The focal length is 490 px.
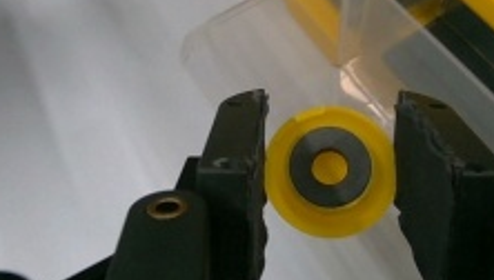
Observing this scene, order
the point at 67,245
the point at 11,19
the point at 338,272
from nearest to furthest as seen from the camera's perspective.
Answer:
the point at 338,272
the point at 67,245
the point at 11,19

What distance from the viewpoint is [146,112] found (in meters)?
0.283

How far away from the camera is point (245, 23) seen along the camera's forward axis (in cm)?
18.8

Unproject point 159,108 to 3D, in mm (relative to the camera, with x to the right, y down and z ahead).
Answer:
(-50, -19, 283)

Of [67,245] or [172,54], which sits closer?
[67,245]

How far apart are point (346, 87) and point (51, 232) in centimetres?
17.3

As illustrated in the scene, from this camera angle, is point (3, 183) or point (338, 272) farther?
point (3, 183)

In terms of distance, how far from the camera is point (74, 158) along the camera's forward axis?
0.899 ft

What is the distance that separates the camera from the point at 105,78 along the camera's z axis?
0.295 meters

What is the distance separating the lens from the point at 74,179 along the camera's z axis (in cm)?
26.9

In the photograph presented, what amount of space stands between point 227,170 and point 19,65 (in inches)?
10.85

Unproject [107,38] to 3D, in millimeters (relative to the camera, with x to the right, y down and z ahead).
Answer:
(-88, -65, 308)

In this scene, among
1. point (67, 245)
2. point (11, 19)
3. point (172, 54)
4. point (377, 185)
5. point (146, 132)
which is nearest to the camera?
point (377, 185)

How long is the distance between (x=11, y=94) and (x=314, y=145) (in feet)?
0.851

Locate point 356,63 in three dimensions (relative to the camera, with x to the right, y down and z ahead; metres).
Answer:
(0.056, -0.039, 0.240)

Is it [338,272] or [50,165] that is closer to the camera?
[338,272]

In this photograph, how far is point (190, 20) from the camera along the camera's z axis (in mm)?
308

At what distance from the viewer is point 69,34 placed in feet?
1.023

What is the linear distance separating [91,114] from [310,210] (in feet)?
0.735

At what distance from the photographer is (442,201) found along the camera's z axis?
72 mm

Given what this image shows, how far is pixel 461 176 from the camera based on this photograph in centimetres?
6.7

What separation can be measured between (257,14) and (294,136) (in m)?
0.112

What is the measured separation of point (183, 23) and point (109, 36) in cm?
4.7
